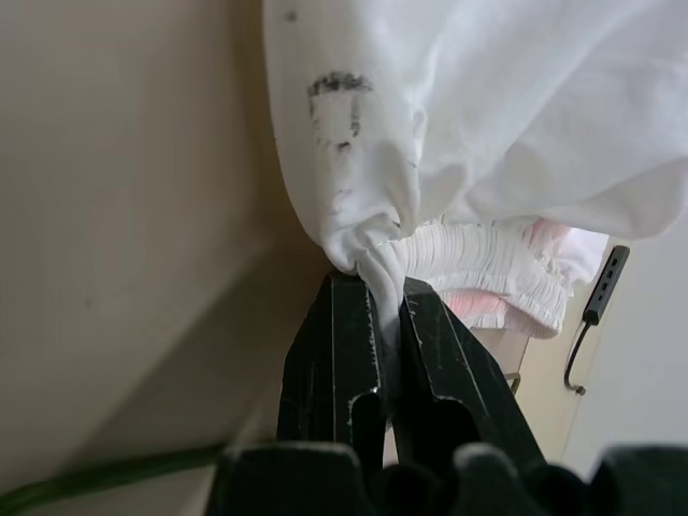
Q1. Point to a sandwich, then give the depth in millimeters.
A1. no sandwich visible

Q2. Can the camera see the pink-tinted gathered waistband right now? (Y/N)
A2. Y

